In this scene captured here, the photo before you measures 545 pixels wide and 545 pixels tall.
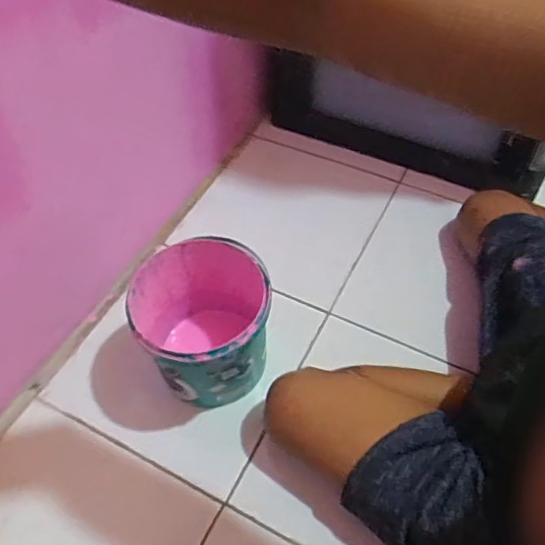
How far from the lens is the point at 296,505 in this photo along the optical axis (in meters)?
0.65

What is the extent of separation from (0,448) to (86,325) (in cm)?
18.9

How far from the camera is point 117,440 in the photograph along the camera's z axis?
2.265 feet

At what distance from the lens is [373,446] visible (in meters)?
0.59

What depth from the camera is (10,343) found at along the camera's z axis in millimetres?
720

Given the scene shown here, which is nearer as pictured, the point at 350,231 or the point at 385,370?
the point at 385,370

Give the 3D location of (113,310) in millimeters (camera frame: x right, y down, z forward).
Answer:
(-234, 55, 808)

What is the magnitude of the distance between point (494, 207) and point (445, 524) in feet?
1.44

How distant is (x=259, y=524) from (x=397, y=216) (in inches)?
20.82

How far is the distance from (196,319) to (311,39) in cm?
53.8

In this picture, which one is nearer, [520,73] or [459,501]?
[520,73]

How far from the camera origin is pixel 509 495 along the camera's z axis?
54.0 centimetres

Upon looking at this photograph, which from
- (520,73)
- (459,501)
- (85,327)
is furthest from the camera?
(85,327)

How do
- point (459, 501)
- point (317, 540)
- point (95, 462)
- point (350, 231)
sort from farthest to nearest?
point (350, 231) → point (95, 462) → point (317, 540) → point (459, 501)

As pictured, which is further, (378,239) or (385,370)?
(378,239)

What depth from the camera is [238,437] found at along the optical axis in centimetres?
69.6

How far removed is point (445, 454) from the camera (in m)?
0.57

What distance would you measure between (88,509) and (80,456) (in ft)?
0.21

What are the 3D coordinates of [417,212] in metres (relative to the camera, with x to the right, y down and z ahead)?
(0.242, -0.100, 0.919)

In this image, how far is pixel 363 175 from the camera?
0.95 m

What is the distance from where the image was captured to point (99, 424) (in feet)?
2.35

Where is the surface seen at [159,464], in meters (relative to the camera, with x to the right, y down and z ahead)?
(-0.139, 0.237, 0.679)

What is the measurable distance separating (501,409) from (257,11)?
1.579 feet
